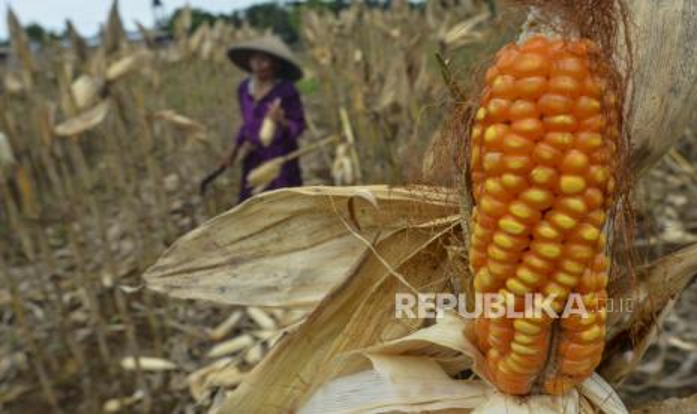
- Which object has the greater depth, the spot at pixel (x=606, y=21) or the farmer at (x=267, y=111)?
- The farmer at (x=267, y=111)
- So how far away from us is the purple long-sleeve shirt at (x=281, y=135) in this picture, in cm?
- About 491.6 cm
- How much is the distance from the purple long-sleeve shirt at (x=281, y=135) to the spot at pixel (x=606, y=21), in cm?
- About 274.3 cm
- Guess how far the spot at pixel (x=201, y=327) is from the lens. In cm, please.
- About 453.5 cm
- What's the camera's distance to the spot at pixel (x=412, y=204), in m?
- About 2.603 m
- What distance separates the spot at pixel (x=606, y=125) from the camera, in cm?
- About 231.7 cm
